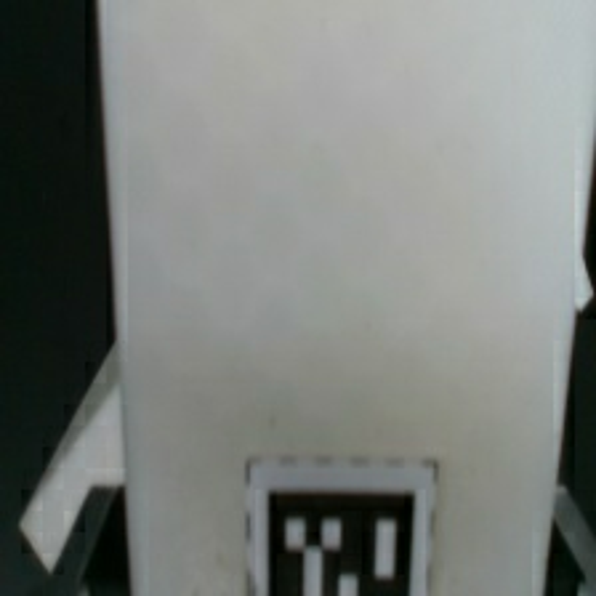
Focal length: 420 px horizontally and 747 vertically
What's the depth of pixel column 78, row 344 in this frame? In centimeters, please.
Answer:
That's 23.4 centimeters.
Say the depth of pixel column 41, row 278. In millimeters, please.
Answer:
I'd estimate 226 millimeters.
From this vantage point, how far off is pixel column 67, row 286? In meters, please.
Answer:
It's roughly 0.228 meters from the lens.
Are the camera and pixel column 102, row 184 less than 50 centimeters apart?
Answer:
Yes
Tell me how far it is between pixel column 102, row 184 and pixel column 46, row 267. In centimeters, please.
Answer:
Estimated: 4.2 centimeters.
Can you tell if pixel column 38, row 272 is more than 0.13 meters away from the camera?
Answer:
Yes
